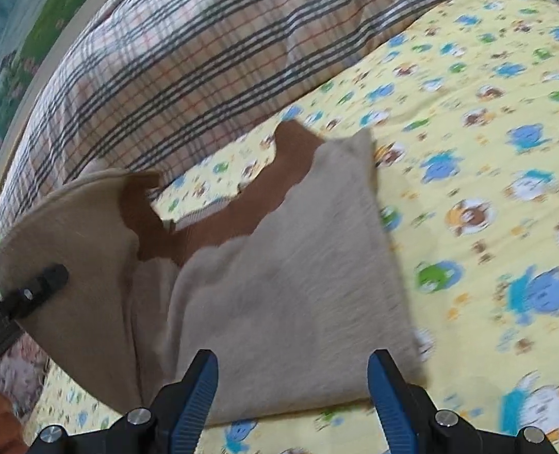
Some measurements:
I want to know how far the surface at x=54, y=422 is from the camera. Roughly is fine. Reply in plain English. 402 millimeters from the camera.
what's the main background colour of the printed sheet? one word yellow
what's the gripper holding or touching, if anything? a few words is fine possibly the folded cloth
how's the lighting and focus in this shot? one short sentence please the scene is evenly lit and mostly in focus.
